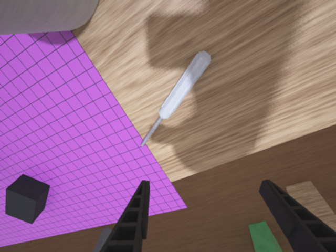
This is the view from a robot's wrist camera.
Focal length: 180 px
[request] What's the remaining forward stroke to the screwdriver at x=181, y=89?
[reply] 7.9 cm
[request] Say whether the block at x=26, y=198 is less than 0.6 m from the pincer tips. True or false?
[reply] true
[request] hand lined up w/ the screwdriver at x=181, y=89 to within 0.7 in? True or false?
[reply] false
